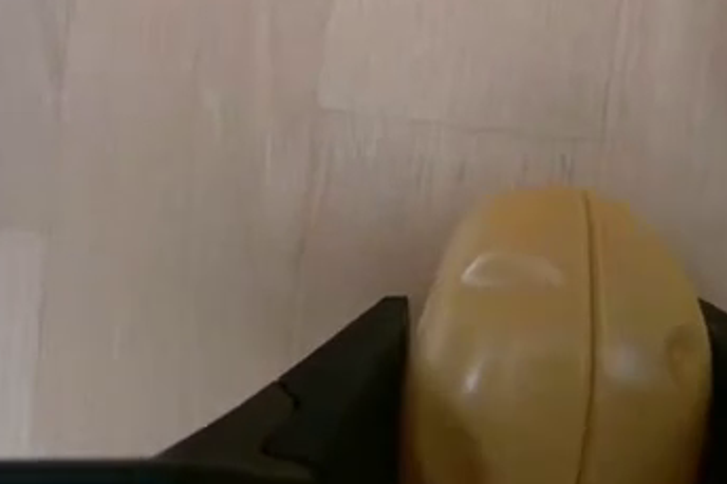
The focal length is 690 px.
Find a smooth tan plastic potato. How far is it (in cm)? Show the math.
Pixel: (558, 368)
Endpoints: (406, 384), (709, 384)
Span in the image = 709 − 406 = 303 px
Physical span ≈ 3.4 cm
Distance = focal length × physical span / span in the image = 690 × 3.4 / 303 = 7.7 cm
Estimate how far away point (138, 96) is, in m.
0.110
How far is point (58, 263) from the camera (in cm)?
11.5
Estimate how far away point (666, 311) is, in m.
0.076
